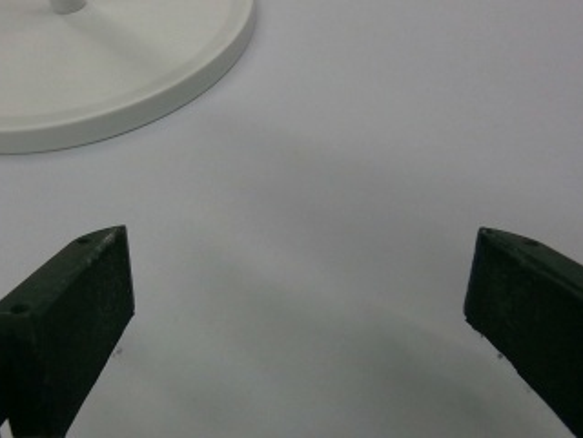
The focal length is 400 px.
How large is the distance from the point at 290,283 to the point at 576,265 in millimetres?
74

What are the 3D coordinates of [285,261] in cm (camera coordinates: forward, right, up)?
(13.1, -0.2, -1.4)

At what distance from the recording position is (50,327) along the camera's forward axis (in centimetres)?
5.9

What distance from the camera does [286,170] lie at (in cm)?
15.4

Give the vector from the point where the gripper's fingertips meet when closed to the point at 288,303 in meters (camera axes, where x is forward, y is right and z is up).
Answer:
(0.010, -0.002, -0.018)

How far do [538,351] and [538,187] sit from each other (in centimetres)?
9.6

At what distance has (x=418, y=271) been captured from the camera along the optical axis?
131 millimetres

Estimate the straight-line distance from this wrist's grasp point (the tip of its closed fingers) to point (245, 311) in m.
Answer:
0.026

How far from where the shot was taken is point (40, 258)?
129mm

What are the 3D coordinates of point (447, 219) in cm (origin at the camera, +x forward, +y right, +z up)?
(14.3, 5.4, 0.0)

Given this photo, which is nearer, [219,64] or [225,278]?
[225,278]

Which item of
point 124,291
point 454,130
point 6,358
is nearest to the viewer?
point 6,358

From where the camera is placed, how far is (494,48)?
0.202 metres

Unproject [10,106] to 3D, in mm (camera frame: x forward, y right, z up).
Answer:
(161, -121, 48)

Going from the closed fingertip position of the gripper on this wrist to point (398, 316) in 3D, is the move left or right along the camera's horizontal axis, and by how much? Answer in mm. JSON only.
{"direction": "right", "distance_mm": 31}

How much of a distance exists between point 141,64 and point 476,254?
6.30 inches

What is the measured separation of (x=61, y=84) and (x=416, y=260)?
0.541 ft

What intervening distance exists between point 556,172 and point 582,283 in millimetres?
106

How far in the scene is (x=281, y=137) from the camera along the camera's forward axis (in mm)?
164

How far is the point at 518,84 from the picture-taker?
0.186 meters

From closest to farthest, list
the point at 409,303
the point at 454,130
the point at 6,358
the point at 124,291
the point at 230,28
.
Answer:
the point at 6,358, the point at 124,291, the point at 409,303, the point at 454,130, the point at 230,28

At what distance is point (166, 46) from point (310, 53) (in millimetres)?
70

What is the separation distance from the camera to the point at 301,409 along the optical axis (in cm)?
10.6

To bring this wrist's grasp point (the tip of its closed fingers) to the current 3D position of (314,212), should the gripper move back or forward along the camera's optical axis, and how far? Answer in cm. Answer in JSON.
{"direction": "forward", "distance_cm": 3.0}

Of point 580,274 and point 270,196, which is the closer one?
point 580,274

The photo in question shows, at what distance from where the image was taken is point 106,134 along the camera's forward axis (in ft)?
0.531

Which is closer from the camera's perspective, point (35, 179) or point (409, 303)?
point (409, 303)
